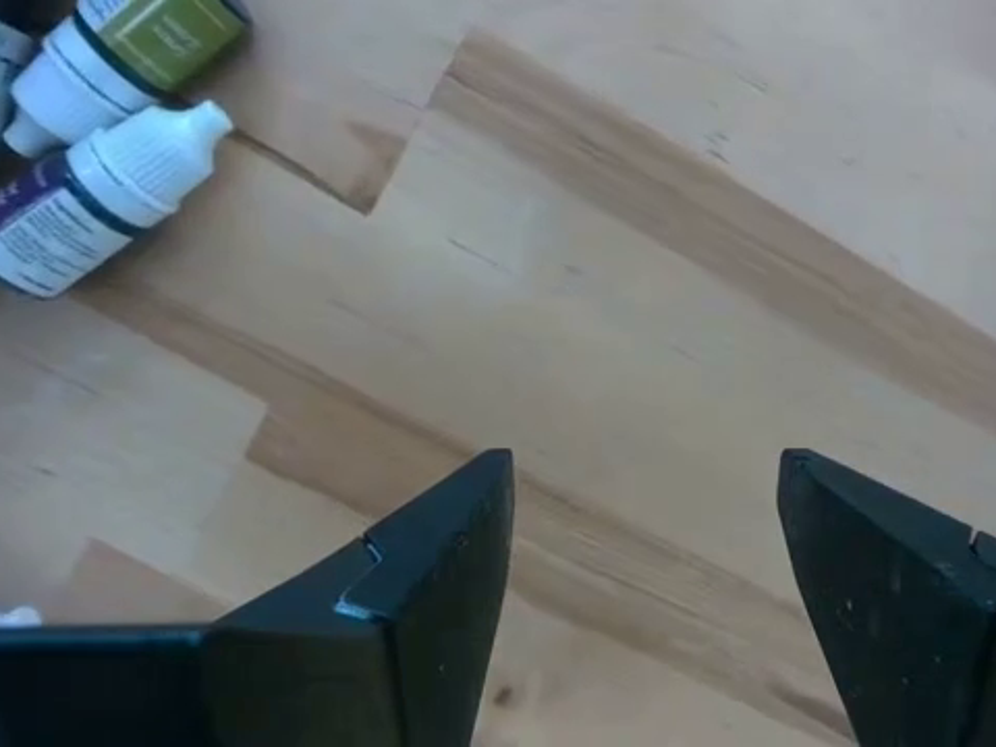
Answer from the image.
[request] What's the minimum gripper opening that fits around the white label at [54, 241]?
Options: 0.02 m | 0.03 m
[reply] 0.02 m
